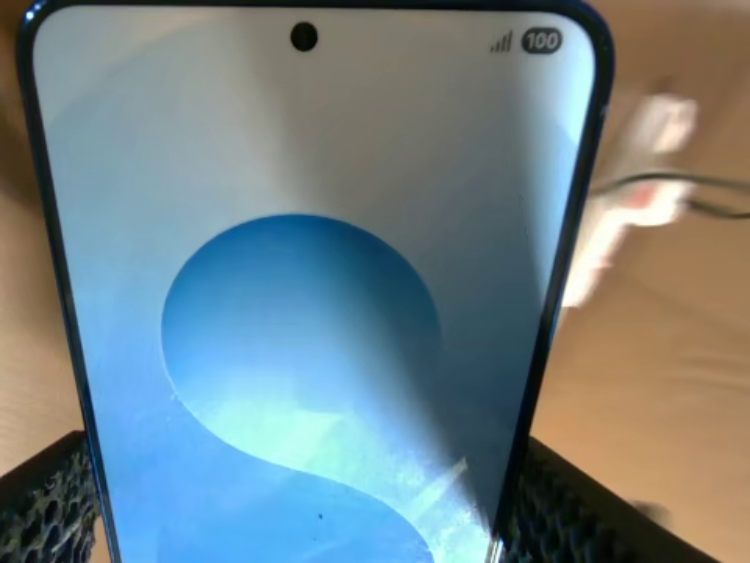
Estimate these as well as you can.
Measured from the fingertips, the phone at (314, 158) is 0.057 metres away.
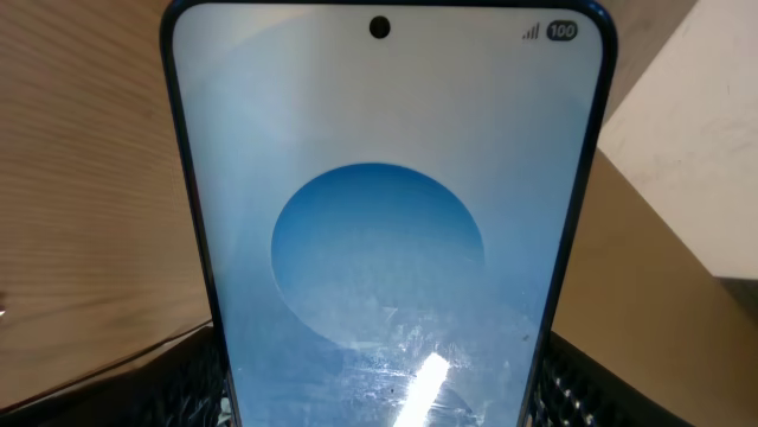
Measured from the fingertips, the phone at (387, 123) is 0.057 metres away.
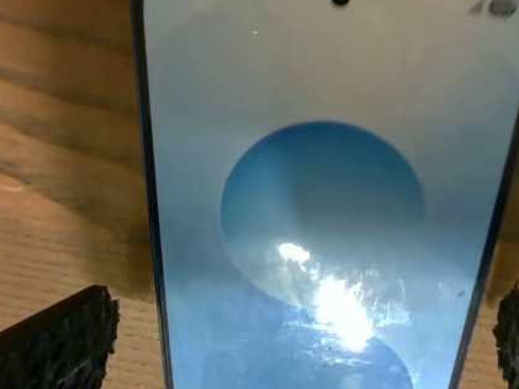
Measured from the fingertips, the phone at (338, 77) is 0.055 metres away.
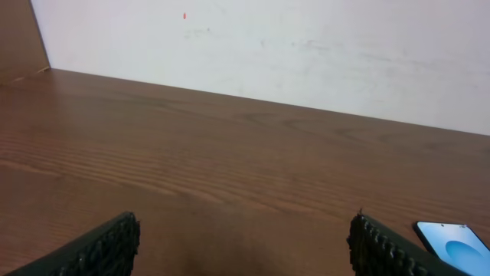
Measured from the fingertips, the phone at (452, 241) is 0.340 metres away.
